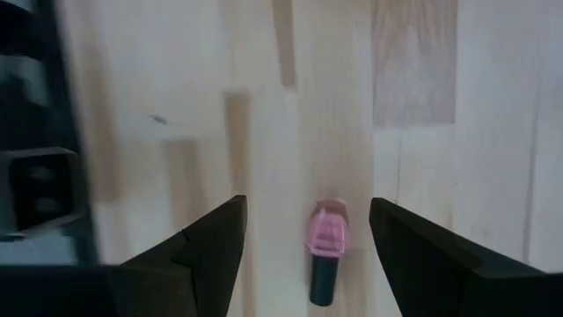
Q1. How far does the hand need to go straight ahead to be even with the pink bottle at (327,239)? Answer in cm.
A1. 3.9

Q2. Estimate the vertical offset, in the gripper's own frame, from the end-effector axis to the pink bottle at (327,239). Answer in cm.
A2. down 4.2

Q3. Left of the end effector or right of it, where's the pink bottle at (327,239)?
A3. right

